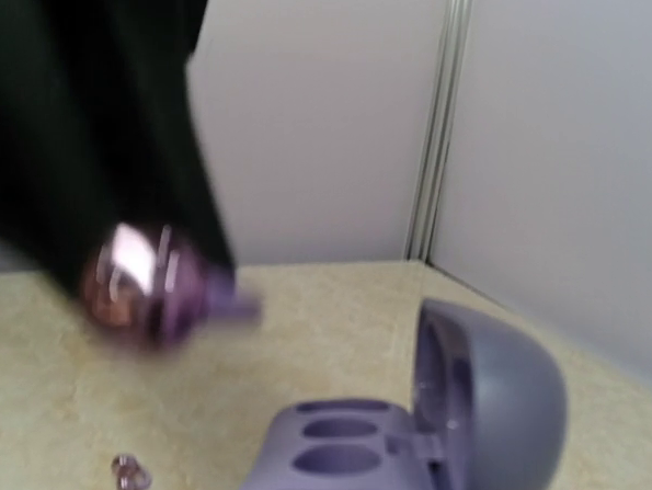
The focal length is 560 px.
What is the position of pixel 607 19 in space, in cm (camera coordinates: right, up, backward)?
(37.3, 29.9, -66.3)

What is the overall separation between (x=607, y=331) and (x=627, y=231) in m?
0.132

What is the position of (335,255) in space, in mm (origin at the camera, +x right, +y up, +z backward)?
(17, -19, -950)

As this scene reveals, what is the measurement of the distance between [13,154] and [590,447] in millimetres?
511

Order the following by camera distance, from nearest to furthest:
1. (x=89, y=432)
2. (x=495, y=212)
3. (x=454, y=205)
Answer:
(x=89, y=432) < (x=495, y=212) < (x=454, y=205)

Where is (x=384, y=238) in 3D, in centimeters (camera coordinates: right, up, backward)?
(10.3, 1.2, -98.8)

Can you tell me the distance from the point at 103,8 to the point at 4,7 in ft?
0.073

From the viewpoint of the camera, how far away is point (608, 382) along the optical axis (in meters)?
0.590

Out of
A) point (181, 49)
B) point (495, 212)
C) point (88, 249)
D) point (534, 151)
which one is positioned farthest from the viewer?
point (495, 212)

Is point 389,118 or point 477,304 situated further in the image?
point 389,118

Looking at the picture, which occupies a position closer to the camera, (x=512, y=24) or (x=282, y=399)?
(x=282, y=399)

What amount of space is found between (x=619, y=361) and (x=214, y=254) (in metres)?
0.706

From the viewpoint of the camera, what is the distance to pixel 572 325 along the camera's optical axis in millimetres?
729

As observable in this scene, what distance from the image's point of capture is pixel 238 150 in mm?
807

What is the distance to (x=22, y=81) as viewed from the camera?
8.2 centimetres

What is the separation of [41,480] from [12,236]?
313 millimetres

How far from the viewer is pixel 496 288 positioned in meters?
0.859

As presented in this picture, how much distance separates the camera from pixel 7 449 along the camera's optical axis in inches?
13.89

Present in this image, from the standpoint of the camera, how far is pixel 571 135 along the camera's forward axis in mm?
729

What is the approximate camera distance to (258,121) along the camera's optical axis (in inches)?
31.80

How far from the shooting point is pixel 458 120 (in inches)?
36.84

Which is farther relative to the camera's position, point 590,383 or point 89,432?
point 590,383

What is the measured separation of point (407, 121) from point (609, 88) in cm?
35.3
